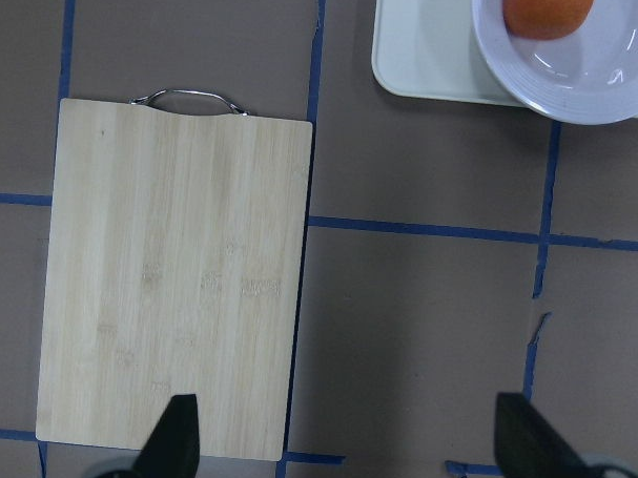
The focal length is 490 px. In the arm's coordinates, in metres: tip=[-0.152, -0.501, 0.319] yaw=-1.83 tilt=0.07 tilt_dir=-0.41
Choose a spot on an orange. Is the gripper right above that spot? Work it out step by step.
Orange: at (543, 8)
Where the gripper would land: (314, 277)
Offset right in the picture ≈ 0.196 m
Offset up in the picture ≈ 0.234 m
Picture right, in the arm's axes = (cos(yaw), sin(yaw)) = (cos(-1.83), sin(-1.83)) = (-0.256, -0.967)
Picture up, in the arm's axes = (-sin(yaw), cos(yaw)) = (0.967, -0.256)
Move = offset right * picture right + offset up * picture up = 0.196 * (-0.256, -0.967) + 0.234 * (0.967, -0.256) = (0.176, -0.249) m
Target = tip + move = (-0.152, -0.501) + (0.176, -0.249) = (0.024, -0.750) m
Length of the move = sqrt(0.176^2 + (-0.249)^2) = 0.305 m
Lined up (within 0.02 m)? 0.305 >= 0.02, so no
